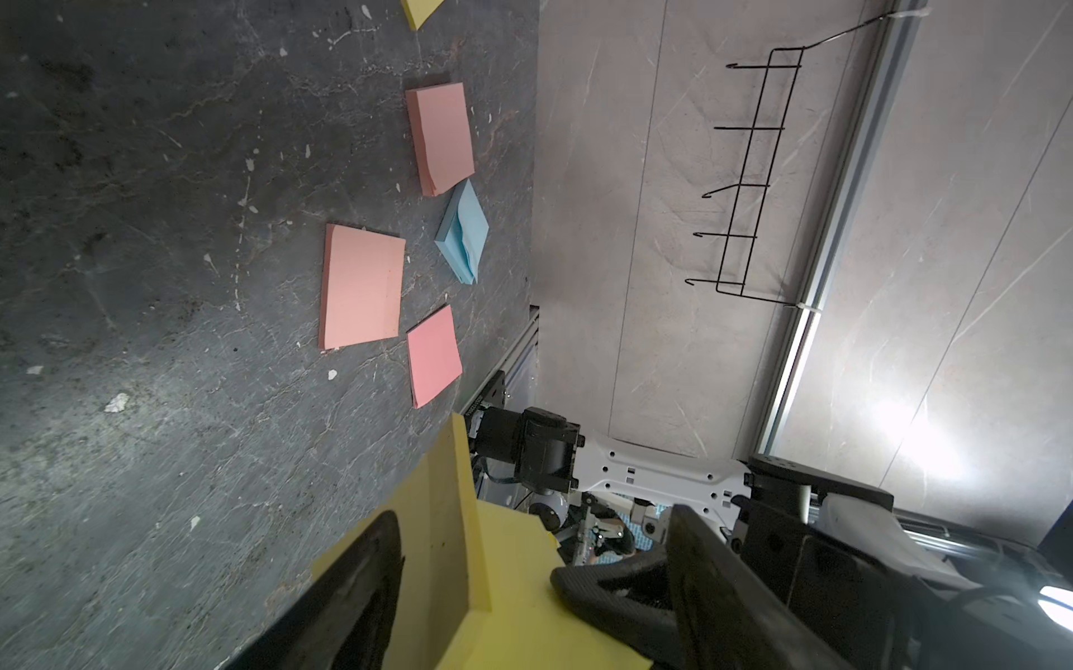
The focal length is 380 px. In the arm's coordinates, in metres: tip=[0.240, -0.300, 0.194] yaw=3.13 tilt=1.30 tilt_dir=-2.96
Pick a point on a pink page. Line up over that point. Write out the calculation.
Pink page: at (363, 257)
Going straight down, the gripper lands at: (91, 427)
Error right in the image: about 0.146 m
Error up in the image: about 0.044 m
Image right, in the arm's axes = (cos(yaw), sin(yaw)) = (cos(3.13), sin(3.13)) = (-1.000, 0.012)
Image up, in the arm's axes = (-sin(yaw), cos(yaw)) = (-0.012, -1.000)
Move = error right * image right + error up * image up = 0.146 * (-1.000, 0.012) + 0.044 * (-0.012, -1.000) = (-0.147, -0.042) m
Goal = tip + move = (0.240, -0.300) + (-0.147, -0.042) = (0.093, -0.342) m
Distance to move = sqrt((-0.147)^2 + (-0.042)^2) = 0.153 m
Lined up already (within 0.02 m)? 0.153 >= 0.02, so no
